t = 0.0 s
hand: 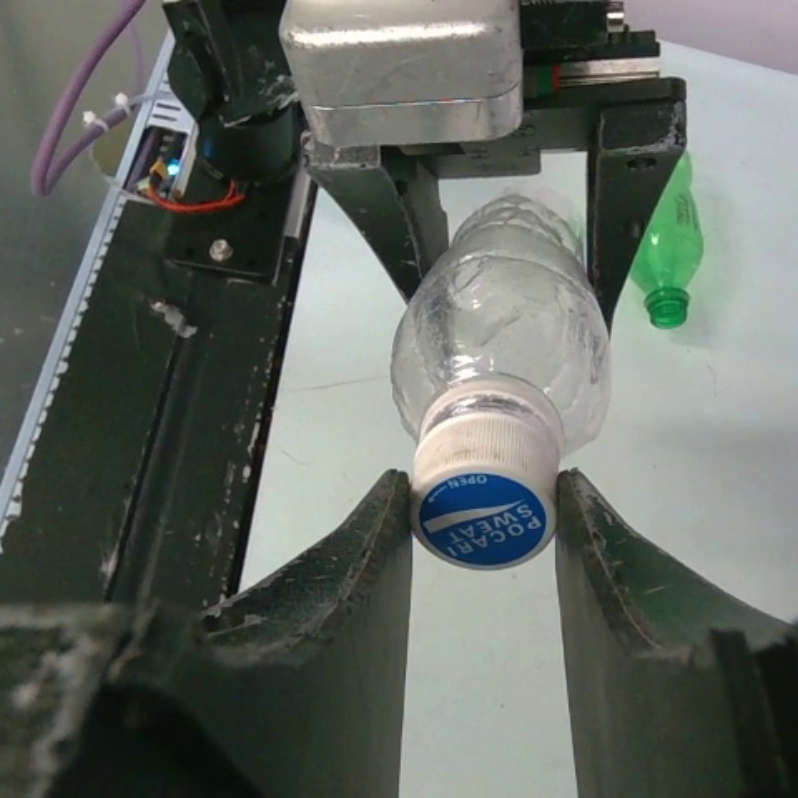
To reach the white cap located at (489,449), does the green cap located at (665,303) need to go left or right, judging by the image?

Left.

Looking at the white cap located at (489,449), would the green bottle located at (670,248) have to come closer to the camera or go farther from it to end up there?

Closer.

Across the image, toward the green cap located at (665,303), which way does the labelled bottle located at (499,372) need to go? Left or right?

Right.

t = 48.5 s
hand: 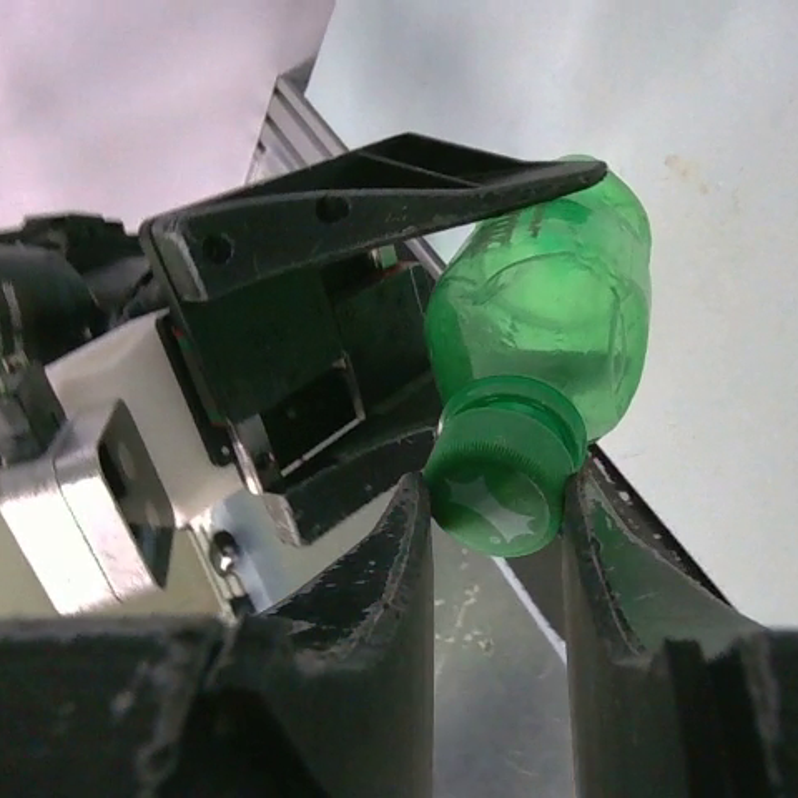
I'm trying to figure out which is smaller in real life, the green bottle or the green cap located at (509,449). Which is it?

The green cap.

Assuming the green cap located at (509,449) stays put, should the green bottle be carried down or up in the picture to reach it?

Down.

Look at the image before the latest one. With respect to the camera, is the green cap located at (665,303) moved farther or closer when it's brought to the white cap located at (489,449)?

Closer.

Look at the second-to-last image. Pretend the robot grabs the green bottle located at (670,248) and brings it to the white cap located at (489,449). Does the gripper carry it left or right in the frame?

Left.

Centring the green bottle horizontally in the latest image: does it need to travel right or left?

Left.

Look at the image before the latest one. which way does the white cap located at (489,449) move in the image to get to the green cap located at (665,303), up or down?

Up.

